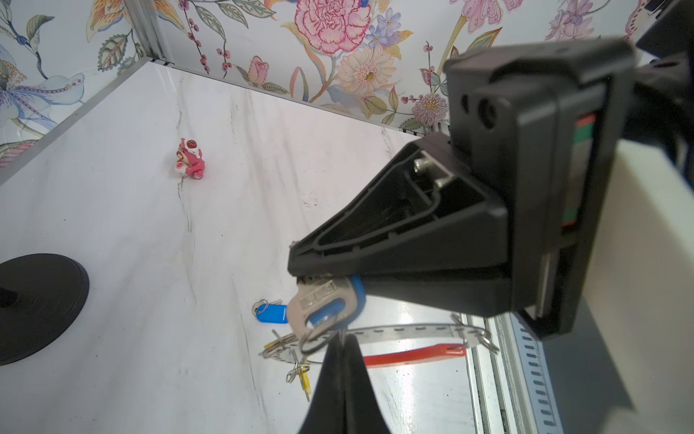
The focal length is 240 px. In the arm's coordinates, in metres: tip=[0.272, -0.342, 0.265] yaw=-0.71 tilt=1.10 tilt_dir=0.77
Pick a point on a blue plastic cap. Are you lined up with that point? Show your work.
Blue plastic cap: pixel (319, 300)
Going straight down, the gripper lands at: (303, 384)
Error right in the image: about -0.011 m (as if seen from straight overhead; perspective puts the point's pixel right of the landing spot)
Error up in the image: about 0.013 m
Image right, in the arm's axes = (cos(yaw), sin(yaw)) = (cos(-0.71), sin(-0.71)) = (0.758, -0.652)
Image up, in the arm's axes = (-sin(yaw), cos(yaw)) = (0.652, 0.758)
Move = error right * image right + error up * image up = -0.011 * (0.758, -0.652) + 0.013 * (0.652, 0.758) = (0.000, 0.017) m
Target = tip + move = (0.272, -0.342) + (0.000, 0.017) = (0.272, -0.325) m
Distance to move = sqrt(0.000^2 + 0.017^2) = 0.017 m
Lined up (within 0.02 m)? 0.017 < 0.02, so yes
